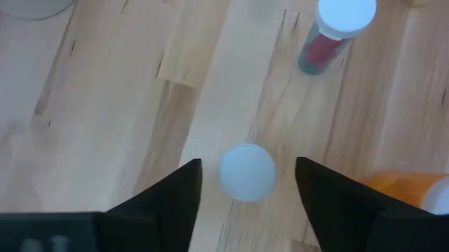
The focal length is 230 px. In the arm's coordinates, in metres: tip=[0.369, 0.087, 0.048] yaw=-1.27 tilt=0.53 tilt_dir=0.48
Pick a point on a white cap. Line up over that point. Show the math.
White cap: at (247, 167)
Going straight down, the gripper lands at: (247, 167)
Error right in the image ≈ 0.000 m
Error up in the image ≈ 0.000 m
Image right, in the arm's axes = (cos(yaw), sin(yaw)) = (cos(-1.27), sin(-1.27)) = (0.296, -0.955)
Image up, in the arm's axes = (-sin(yaw), cos(yaw)) = (0.955, 0.296)
Move = error right * image right + error up * image up = 0.000 * (0.296, -0.955) + 0.000 * (0.955, 0.296) = (0.000, 0.000) m
Goal = tip + move = (0.369, 0.087) + (0.000, 0.000) = (0.369, 0.087) m
Length of the move = sqrt(0.000^2 + 0.000^2) = 0.000 m
Lined up before moving (within 0.02 m)? 0.000 < 0.02, so yes
